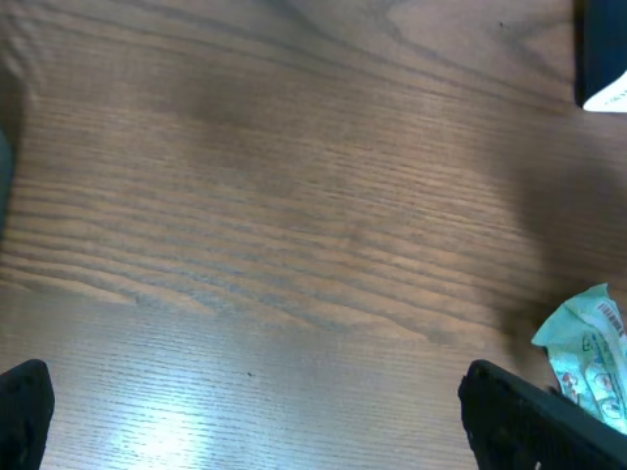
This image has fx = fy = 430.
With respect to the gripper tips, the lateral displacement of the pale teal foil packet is 23.5 cm right.
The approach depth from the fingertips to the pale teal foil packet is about 16.7 cm.
